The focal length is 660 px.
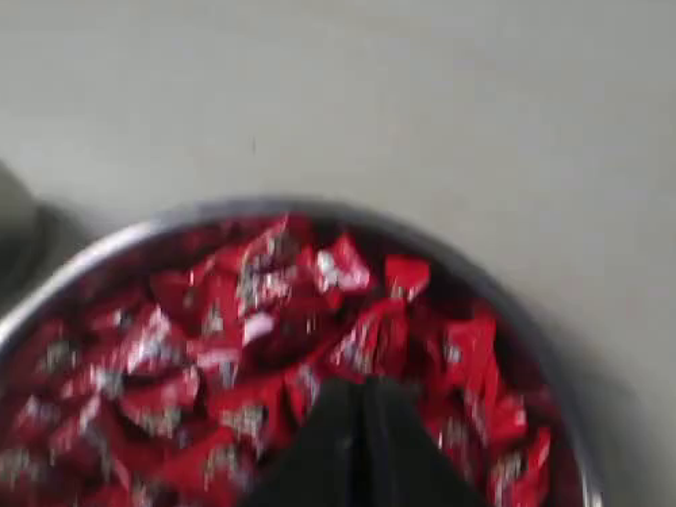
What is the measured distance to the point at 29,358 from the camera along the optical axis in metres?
0.26

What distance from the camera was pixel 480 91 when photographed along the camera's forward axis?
318 mm

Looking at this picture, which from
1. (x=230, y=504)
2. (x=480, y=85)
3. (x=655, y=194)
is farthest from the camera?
(x=480, y=85)

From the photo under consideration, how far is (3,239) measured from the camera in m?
0.27

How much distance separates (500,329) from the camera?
242 millimetres

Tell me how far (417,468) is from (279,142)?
251mm

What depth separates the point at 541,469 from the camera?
0.23m

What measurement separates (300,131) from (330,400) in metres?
0.23

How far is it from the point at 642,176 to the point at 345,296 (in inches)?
5.77

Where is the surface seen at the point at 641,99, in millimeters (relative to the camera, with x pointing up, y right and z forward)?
(72, 142, 307)

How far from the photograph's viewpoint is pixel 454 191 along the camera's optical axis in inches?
11.78

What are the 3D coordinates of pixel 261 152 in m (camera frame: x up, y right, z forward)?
(0.048, -0.036, 0.318)

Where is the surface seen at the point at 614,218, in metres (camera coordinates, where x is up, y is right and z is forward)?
(0.015, 0.120, 0.286)

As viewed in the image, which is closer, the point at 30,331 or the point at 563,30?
the point at 30,331

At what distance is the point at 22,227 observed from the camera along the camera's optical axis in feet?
0.93

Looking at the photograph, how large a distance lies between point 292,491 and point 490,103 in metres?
0.27

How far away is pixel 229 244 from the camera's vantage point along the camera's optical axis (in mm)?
276

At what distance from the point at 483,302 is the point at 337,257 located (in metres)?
0.06

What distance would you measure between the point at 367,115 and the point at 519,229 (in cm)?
9.2

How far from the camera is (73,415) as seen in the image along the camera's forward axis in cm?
25.6

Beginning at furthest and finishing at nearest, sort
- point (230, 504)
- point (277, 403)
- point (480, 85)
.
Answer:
point (480, 85), point (277, 403), point (230, 504)

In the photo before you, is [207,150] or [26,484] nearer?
[26,484]
